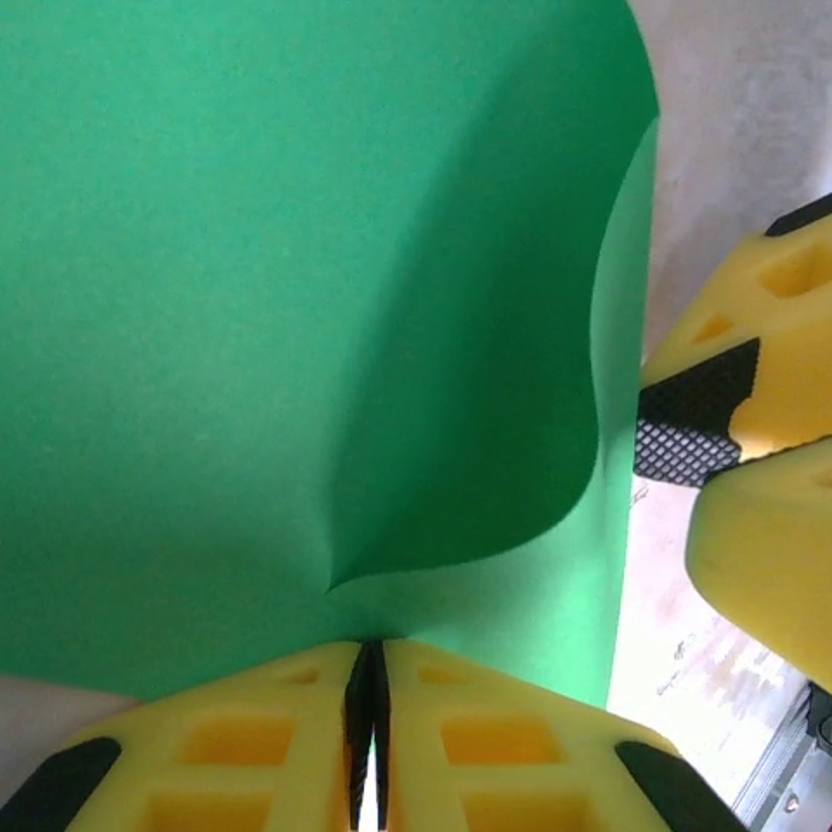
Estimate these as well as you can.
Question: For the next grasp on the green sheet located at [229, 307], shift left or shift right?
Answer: left

